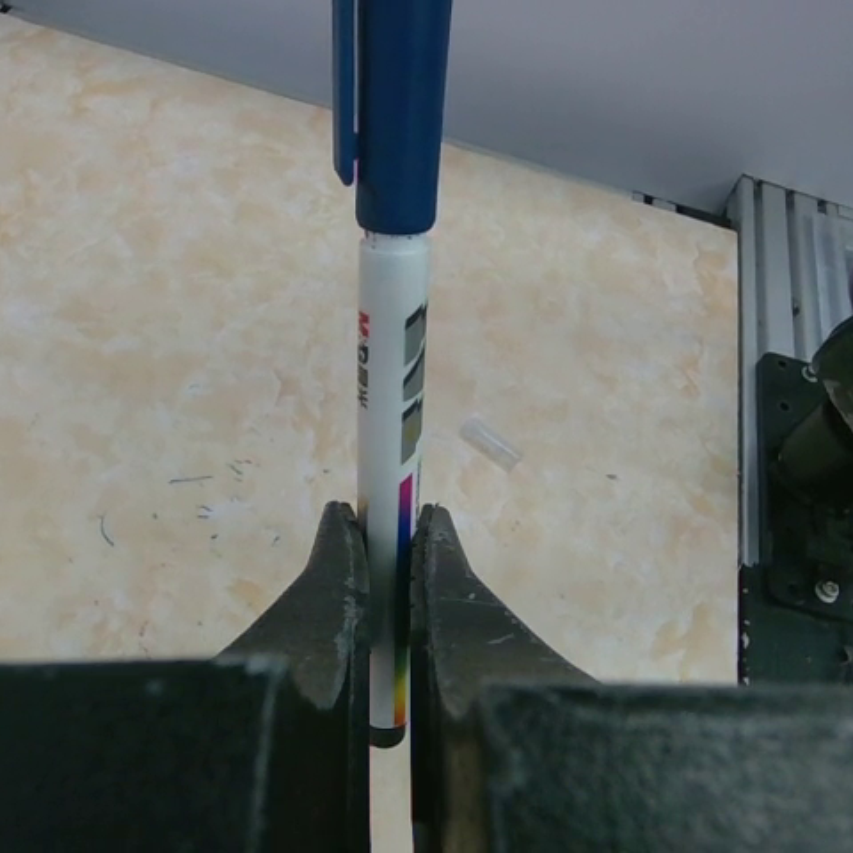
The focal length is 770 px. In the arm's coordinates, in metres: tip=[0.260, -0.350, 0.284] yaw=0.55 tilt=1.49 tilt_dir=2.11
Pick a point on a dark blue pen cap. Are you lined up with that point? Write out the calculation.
Dark blue pen cap: pixel (400, 107)
Spot straight below the gripper: (396, 526)
Gap right in the picture ≈ -0.007 m
Gap up in the picture ≈ 0.012 m
Picture right, in the arm's axes = (cos(yaw), sin(yaw)) = (cos(0.55), sin(0.55)) = (0.853, 0.523)
Picture up, in the arm's axes = (-sin(yaw), cos(yaw)) = (-0.523, 0.853)
Move = gap right * picture right + gap up * picture up = -0.007 * (0.853, 0.523) + 0.012 * (-0.523, 0.853) = (-0.012, 0.007) m
Target = tip + move = (0.260, -0.350) + (-0.012, 0.007) = (0.248, -0.343) m
Distance to move = sqrt((-0.012)^2 + 0.007^2) = 0.014 m
Lined up (within 0.02 m)? 0.014 < 0.02, so yes
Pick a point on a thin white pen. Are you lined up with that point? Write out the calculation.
Thin white pen: pixel (391, 409)
Spot straight below the gripper: (396, 526)
Gap right in the picture ≈ -0.004 m
Gap up in the picture ≈ -0.003 m
Picture right, in the arm's axes = (cos(yaw), sin(yaw)) = (cos(0.55), sin(0.55)) = (0.853, 0.523)
Picture up, in the arm's axes = (-sin(yaw), cos(yaw)) = (-0.523, 0.853)
Move = gap right * picture right + gap up * picture up = -0.004 * (0.853, 0.523) + (-0.003) * (-0.523, 0.853) = (-0.002, -0.005) m
Target = tip + move = (0.260, -0.350) + (-0.002, -0.005) = (0.258, -0.355) m
Distance to move = sqrt((-0.002)^2 + (-0.005)^2) = 0.005 m
Lined up (within 0.02 m)? 0.005 < 0.02, so yes
